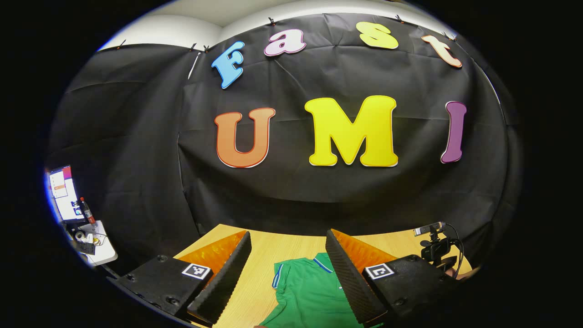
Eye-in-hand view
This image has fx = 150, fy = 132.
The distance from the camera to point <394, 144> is 42.8 cm.
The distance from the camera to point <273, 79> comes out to 50.8 cm.
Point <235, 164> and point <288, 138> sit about 25.7 cm from each other.
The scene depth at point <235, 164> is 59.2 cm.
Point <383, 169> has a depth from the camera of 46.2 cm.
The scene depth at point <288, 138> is 53.4 cm.
